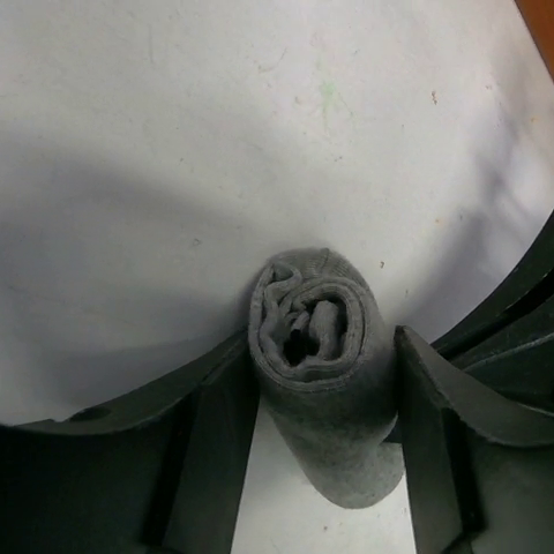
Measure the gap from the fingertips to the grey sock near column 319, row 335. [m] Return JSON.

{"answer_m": 0.015}

